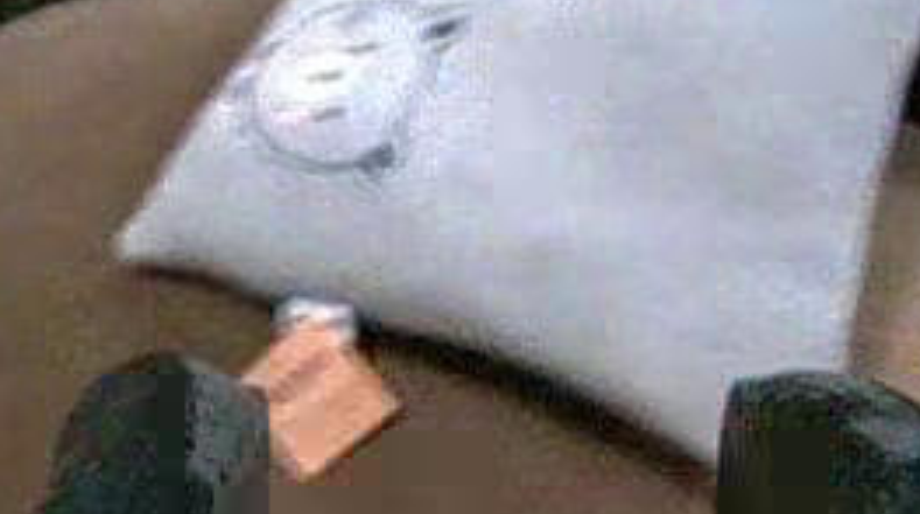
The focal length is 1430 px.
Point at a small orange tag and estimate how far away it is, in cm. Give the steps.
Location: (320, 389)
Edge pixels: (274, 345), (352, 448)
Size in the image = sqrt((352 - 274)**2 + (448 - 345)**2) = 129 px
Actual size ~ 4.7 cm
Depth = focal length * actual size / size in the image = 1430 * 4.7 / 129 = 52.1 cm
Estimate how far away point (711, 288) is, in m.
0.458
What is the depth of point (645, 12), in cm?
48.3
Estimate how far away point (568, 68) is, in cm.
48.1
